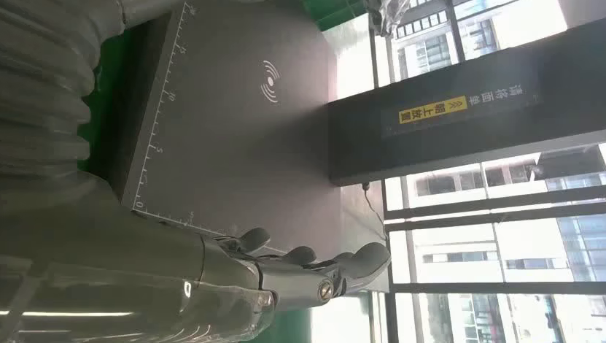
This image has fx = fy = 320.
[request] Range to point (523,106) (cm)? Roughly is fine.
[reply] I'd estimate 39 cm.
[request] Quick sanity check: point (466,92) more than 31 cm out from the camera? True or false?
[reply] True
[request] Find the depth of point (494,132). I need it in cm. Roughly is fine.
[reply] Looks like 40 cm.
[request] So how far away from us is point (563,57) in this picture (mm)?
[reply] Roughly 384 mm.
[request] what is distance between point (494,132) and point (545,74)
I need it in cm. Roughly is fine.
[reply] About 9 cm.
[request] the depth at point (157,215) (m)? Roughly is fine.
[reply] 0.23 m, roughly.
